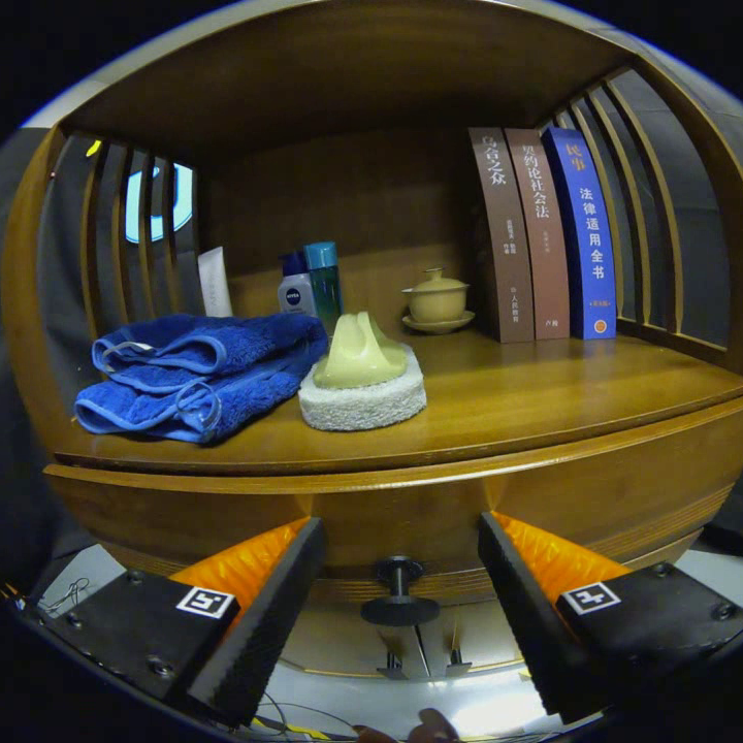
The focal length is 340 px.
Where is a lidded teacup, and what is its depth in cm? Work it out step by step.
Pixel: (438, 300)
Endpoints: (407, 301), (466, 301)
Span in the image = 466 - 407 = 59 px
Physical span ≈ 6.9 cm
Distance = focal length · physical span / span in the image = 340 · 6.9 / 59 = 39.8 cm
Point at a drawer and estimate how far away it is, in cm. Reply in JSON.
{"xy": [558, 495], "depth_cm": 12.9}
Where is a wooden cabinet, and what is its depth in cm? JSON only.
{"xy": [408, 449], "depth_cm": 14.8}
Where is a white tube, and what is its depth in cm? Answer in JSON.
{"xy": [215, 281], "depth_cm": 36.5}
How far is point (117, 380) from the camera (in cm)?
18.7
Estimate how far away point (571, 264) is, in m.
0.284
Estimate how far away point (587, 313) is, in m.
0.289
